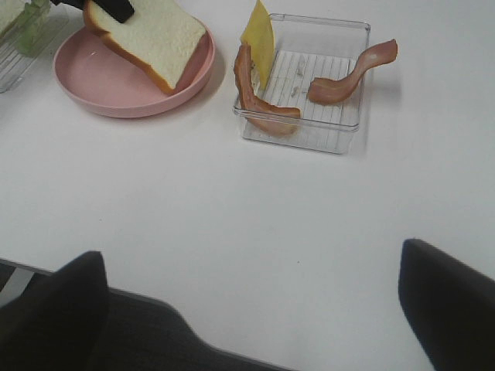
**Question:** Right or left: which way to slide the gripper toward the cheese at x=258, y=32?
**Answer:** The answer is right.

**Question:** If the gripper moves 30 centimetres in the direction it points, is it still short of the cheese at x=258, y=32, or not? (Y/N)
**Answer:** Y

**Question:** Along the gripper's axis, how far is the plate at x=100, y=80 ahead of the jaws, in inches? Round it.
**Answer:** 16 inches along the approach axis.

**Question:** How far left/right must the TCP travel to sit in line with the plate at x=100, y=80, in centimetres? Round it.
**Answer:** Should be 18 centimetres left.

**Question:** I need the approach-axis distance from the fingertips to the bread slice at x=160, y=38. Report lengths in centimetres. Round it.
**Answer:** About 39 centimetres.

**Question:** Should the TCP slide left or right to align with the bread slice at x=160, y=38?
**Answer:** I'd say left.

